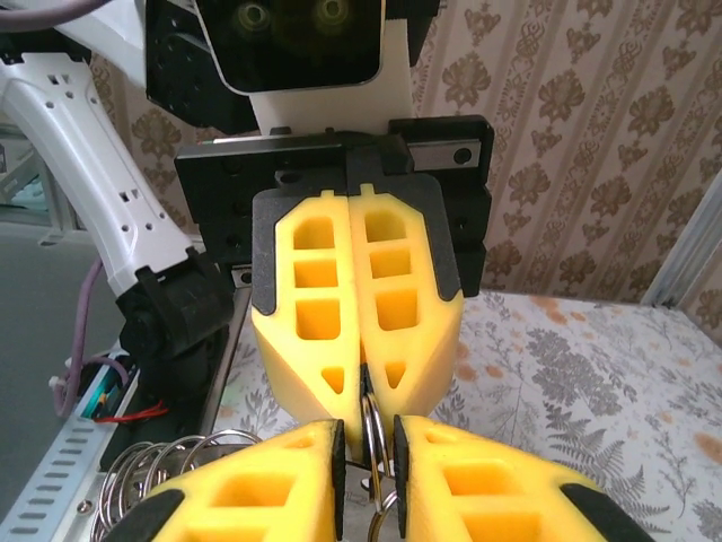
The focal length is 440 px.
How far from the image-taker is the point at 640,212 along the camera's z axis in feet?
2.399

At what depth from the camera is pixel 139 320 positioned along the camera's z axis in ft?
1.159

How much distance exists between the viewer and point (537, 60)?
59.7 centimetres

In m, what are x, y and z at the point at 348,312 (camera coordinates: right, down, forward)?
(-0.004, 0.010, 0.103)

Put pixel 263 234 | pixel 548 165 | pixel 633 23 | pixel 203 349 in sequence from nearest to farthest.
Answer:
1. pixel 263 234
2. pixel 203 349
3. pixel 633 23
4. pixel 548 165

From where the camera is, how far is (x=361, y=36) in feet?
0.368

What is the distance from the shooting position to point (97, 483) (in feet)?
1.179

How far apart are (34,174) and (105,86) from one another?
0.910 ft

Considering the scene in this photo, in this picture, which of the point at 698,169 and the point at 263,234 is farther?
the point at 698,169

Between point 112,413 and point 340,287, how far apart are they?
1.354 feet

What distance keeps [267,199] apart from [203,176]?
2.8 centimetres

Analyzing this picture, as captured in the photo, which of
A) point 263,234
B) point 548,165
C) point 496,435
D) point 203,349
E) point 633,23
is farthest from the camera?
point 548,165

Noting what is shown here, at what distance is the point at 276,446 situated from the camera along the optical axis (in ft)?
0.249

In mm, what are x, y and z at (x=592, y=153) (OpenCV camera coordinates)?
(351, -181, 672)

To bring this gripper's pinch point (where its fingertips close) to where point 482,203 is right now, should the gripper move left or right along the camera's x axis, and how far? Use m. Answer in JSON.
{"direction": "right", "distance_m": 0.040}

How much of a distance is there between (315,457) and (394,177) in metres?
0.080

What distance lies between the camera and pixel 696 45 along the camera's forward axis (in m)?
0.596

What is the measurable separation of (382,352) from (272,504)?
0.039 meters

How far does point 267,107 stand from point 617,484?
1.591 feet

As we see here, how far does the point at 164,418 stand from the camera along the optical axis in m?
0.411

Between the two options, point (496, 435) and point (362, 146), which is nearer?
point (362, 146)

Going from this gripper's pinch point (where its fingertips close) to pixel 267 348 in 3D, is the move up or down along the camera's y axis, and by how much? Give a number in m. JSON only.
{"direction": "up", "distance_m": 0.018}

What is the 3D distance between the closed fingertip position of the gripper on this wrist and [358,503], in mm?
325

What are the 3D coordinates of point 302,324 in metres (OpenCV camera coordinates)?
(-0.015, 0.013, 0.108)

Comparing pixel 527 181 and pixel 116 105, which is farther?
pixel 527 181

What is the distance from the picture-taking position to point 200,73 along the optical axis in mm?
217

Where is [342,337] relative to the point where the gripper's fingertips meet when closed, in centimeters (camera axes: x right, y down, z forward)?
(-0.6, -2.1, 0.7)
